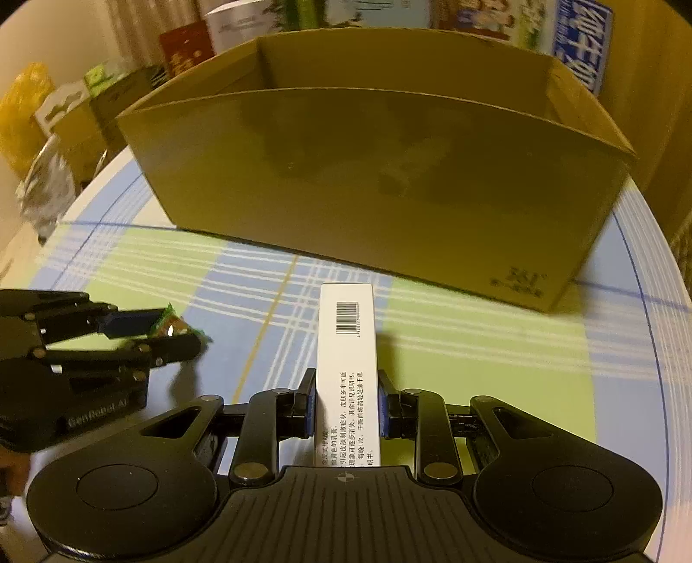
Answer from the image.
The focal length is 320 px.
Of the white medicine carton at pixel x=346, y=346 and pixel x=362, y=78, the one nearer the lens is the white medicine carton at pixel x=346, y=346.
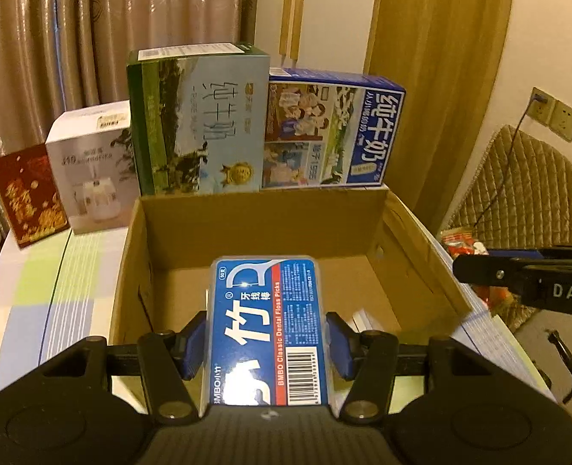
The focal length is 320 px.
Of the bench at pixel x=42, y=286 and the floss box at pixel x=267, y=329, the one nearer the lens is the floss box.
